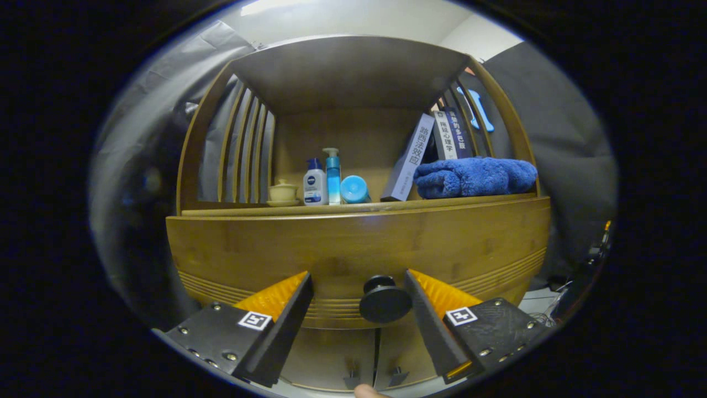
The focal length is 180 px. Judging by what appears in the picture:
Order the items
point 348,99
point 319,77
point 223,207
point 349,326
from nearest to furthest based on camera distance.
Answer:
point 349,326
point 223,207
point 319,77
point 348,99

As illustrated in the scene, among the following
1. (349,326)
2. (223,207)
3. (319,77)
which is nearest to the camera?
(349,326)

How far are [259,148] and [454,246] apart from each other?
498mm

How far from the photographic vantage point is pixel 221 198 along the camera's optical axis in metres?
0.267

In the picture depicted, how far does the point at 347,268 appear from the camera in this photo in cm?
16.0

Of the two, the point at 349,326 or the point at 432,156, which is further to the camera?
the point at 432,156

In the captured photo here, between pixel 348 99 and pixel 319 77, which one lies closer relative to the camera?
pixel 319 77

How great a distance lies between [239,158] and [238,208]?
0.123 meters

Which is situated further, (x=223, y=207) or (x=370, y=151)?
(x=370, y=151)

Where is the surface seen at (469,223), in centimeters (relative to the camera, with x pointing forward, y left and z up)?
(16.1, -11.4, -2.0)

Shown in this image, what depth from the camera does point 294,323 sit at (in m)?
0.087

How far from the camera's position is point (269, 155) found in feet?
1.629

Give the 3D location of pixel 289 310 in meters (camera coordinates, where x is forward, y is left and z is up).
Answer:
(0.085, 0.041, -0.071)

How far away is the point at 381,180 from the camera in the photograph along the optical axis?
531 millimetres

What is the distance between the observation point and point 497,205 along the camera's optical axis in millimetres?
161

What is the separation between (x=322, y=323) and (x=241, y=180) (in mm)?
364

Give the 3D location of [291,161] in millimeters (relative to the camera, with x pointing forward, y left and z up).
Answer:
(526, 210, 163)

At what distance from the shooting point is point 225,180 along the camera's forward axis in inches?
10.93

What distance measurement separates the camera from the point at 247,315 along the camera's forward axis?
64 mm

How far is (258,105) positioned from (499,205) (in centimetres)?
58.3

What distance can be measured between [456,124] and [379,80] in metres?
0.243

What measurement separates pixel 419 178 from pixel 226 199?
14.55 inches

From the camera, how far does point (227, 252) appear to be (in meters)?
0.158
